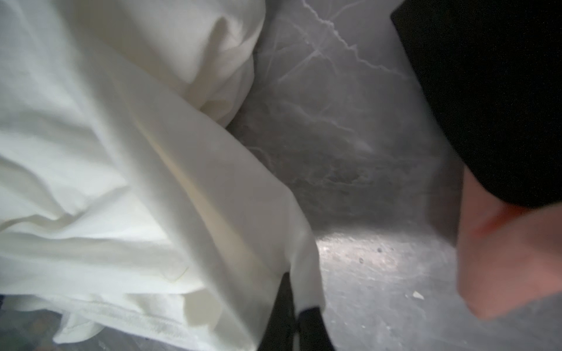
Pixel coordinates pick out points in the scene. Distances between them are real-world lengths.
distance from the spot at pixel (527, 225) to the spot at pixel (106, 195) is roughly 6.3 in
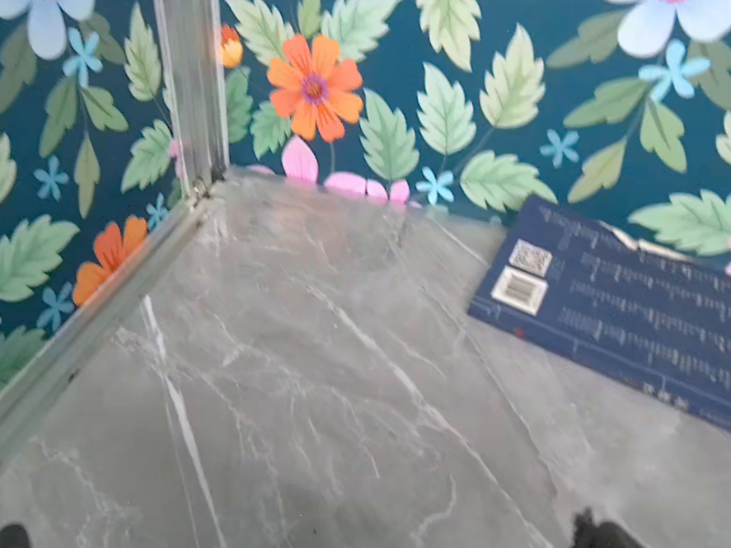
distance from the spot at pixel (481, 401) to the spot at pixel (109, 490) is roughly 8.1 in
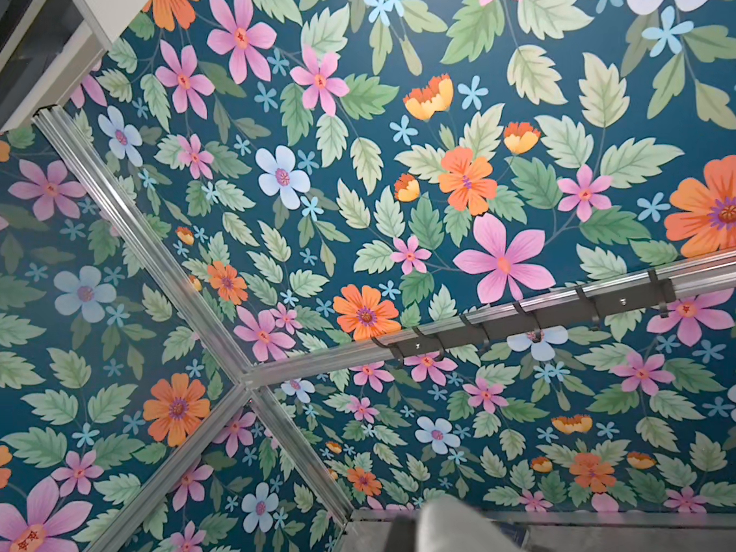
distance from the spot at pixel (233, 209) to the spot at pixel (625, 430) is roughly 27.0 in
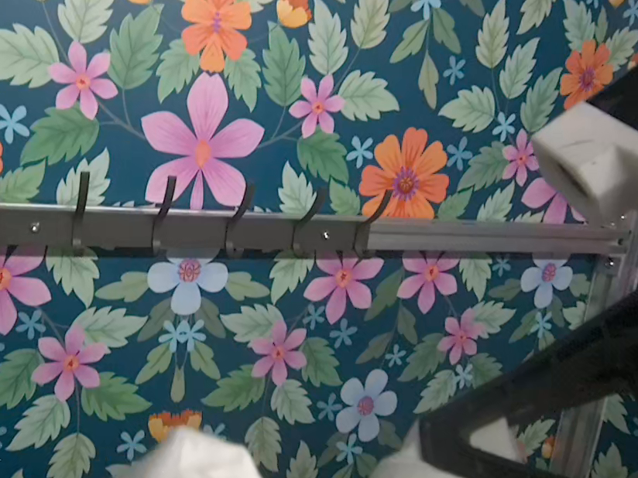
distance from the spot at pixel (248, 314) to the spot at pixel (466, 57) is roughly 14.4 in
